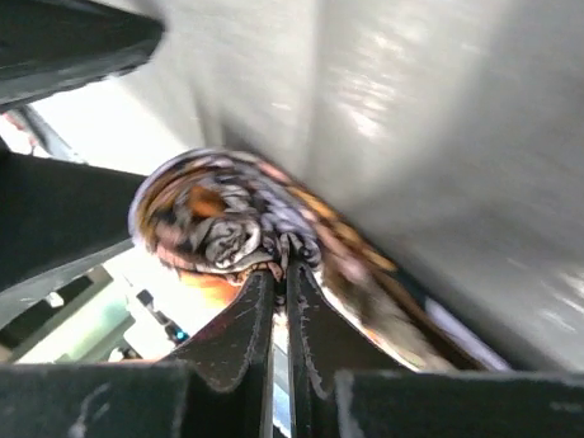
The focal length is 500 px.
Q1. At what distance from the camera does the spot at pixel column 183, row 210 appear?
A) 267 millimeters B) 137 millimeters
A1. B

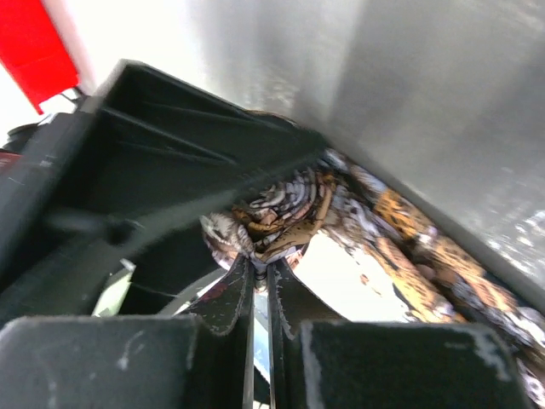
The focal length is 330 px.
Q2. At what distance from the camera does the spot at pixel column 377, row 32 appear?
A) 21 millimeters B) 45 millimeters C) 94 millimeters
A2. C

